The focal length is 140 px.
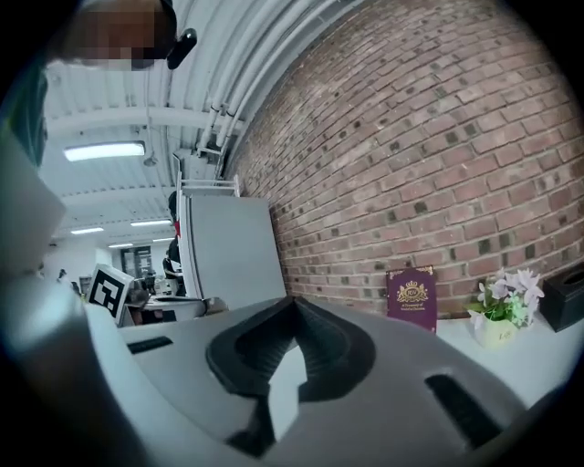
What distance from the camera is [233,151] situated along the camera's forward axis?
5.810 feet

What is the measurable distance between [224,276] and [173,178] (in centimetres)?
287.8

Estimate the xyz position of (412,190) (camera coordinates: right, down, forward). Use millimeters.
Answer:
(400, -131, 373)

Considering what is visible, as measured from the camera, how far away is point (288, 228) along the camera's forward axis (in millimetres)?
900

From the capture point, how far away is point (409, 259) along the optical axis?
1.306 ft

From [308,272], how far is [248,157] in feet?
4.247

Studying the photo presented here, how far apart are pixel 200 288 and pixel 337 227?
72.7cm

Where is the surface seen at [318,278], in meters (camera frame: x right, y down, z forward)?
(0.131, 0.279, 0.739)

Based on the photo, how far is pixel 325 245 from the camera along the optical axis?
68.5 centimetres

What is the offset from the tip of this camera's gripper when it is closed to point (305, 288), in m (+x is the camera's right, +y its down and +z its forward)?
(0.074, 0.324, 0.717)

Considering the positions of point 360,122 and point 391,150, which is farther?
point 360,122

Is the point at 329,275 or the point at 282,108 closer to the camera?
the point at 329,275

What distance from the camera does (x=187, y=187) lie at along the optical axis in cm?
111.4

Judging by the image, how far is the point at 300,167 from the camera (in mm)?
771

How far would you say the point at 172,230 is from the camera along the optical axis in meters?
3.943

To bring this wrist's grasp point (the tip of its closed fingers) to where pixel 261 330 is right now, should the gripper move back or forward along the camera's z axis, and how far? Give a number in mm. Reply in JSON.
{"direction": "back", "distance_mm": 48}

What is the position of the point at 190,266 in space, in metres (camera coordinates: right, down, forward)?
(-0.507, 0.185, 0.564)

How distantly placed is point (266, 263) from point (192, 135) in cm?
216.4

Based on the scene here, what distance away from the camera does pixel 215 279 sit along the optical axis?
2.055 ft

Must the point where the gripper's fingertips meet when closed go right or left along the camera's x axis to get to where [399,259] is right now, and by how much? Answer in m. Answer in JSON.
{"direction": "right", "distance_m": 0.388}

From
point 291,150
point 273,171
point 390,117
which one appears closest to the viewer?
point 390,117

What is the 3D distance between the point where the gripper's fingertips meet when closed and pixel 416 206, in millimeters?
509

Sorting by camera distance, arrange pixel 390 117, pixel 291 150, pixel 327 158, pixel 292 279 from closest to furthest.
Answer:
pixel 390 117 < pixel 327 158 < pixel 291 150 < pixel 292 279

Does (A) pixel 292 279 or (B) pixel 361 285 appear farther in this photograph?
(A) pixel 292 279

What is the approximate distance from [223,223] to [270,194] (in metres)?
0.452

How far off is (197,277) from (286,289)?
2.040 ft

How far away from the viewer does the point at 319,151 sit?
655mm
